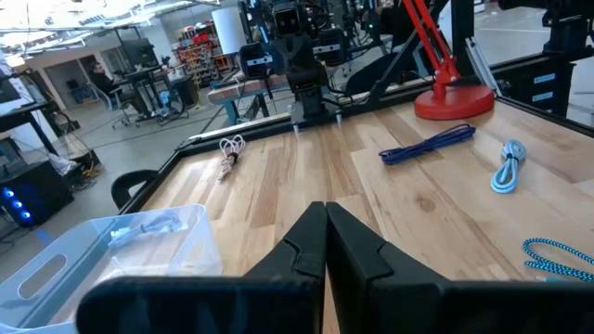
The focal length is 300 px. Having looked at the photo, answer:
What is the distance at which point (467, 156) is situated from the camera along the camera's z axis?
0.45 metres

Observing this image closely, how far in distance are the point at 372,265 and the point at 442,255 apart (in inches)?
10.78

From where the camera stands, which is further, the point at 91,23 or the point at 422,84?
the point at 91,23

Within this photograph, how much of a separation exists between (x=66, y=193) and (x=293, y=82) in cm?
353.6

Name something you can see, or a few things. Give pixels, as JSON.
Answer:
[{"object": "clear plastic bin", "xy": [110, 250]}]

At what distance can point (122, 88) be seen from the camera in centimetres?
513.6

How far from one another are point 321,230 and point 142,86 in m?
5.92

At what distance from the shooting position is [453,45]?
0.68m

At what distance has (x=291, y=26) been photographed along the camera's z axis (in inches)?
21.42

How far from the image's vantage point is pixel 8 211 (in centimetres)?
279.7

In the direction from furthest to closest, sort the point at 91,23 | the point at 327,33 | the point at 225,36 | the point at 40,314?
the point at 91,23, the point at 225,36, the point at 327,33, the point at 40,314

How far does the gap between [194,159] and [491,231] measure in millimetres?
652

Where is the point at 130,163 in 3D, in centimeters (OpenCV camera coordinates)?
(-218.0, -7.5, 386.2)

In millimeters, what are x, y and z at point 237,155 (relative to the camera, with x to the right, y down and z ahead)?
(-138, -31, 671)

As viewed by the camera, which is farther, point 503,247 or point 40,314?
point 40,314

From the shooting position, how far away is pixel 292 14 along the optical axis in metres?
0.53

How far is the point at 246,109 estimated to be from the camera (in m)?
2.07

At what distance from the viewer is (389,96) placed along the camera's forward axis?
750 millimetres
